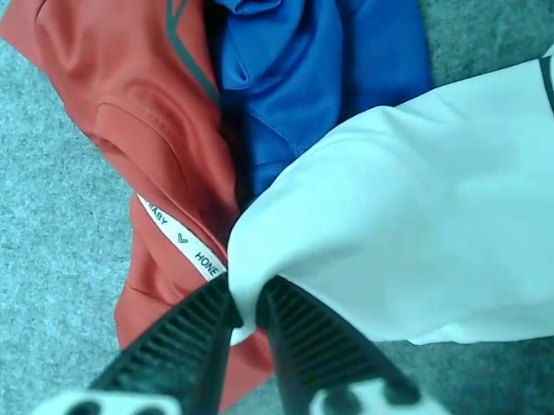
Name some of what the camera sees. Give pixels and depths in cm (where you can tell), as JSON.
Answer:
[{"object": "red shirt", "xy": [139, 104], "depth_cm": 15.9}, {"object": "white shirt", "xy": [415, 208]}, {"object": "blue shirt", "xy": [320, 78], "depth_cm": 17.3}]

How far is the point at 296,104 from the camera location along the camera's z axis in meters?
0.178

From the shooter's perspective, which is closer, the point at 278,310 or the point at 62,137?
the point at 278,310

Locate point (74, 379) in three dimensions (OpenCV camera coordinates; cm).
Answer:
(-13.3, 11.3, 26.0)

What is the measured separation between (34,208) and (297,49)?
0.213 meters

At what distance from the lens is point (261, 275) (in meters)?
0.126

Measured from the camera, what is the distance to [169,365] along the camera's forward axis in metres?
0.086

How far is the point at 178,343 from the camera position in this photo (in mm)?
93

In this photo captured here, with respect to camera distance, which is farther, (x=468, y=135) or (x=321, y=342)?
(x=468, y=135)

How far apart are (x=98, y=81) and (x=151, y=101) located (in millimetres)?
46

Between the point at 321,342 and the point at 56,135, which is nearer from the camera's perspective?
the point at 321,342

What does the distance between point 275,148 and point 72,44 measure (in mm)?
114

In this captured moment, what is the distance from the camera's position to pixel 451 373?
199 millimetres

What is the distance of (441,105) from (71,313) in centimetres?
25.4

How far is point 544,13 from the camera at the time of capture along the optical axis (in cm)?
19.2

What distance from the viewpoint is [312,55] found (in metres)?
0.170

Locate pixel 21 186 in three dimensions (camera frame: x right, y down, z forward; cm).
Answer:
(-17.6, -1.5, 27.2)

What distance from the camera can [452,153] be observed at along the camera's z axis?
0.168 m
